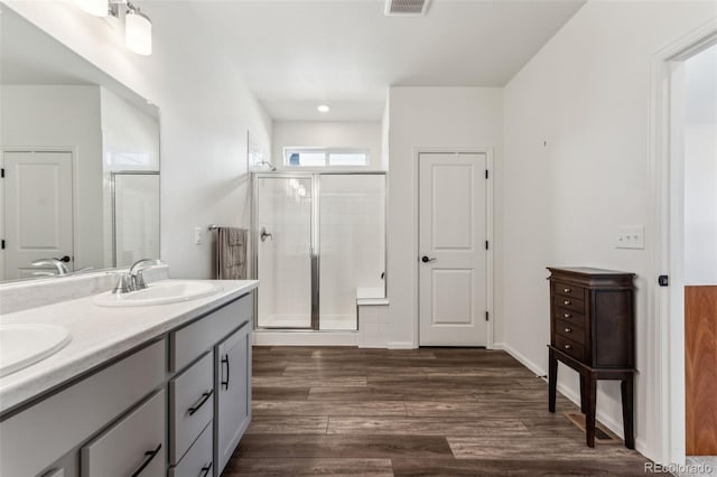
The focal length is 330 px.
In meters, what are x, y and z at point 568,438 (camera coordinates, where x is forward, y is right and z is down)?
(1.91, 1.20, 1.15)

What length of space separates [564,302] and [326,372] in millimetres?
1882

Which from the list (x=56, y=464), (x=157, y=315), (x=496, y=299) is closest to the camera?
(x=56, y=464)

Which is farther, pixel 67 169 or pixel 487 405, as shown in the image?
pixel 487 405

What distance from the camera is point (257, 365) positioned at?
117 inches

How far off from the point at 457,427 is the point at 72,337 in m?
1.98

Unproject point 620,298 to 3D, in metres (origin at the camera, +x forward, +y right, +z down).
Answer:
(1.80, 1.41, 0.32)

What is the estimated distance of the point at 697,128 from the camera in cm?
233

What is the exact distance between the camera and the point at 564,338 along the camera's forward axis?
2.03 meters

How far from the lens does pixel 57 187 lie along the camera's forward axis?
124 cm

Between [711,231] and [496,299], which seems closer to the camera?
[711,231]

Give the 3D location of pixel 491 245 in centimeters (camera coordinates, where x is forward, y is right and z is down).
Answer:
(345, 138, 8)

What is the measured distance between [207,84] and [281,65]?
0.81 meters

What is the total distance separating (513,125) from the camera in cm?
327

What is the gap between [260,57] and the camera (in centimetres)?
292

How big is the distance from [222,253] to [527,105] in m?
2.94

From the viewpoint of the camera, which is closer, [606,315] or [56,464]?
[56,464]

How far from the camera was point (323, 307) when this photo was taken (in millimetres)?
3947

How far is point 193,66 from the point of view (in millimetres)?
2303

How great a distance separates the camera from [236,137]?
3213mm

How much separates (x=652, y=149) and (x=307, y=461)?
239 cm

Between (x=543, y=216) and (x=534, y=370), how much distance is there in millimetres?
1296

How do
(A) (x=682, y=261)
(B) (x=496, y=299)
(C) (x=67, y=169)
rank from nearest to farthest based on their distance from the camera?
(C) (x=67, y=169)
(A) (x=682, y=261)
(B) (x=496, y=299)
